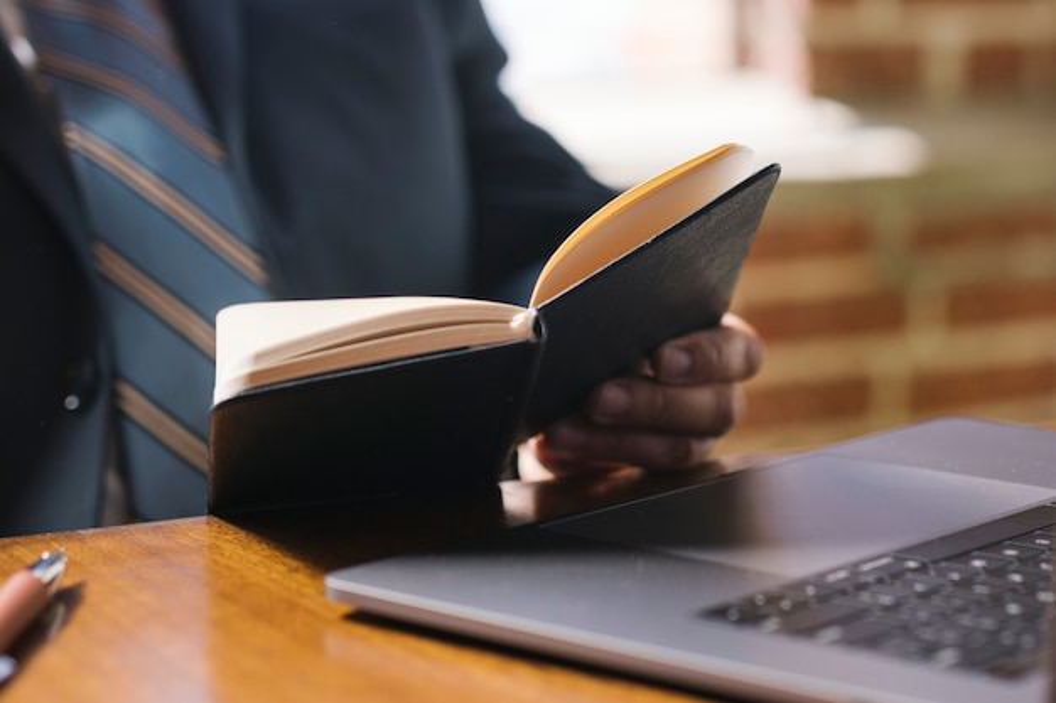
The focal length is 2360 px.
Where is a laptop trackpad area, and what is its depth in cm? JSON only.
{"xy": [803, 516], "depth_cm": 61.8}
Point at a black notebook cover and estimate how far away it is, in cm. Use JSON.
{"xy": [478, 383], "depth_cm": 63.7}
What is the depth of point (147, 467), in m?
0.868
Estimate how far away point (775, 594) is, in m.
0.547
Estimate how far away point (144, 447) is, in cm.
87.2
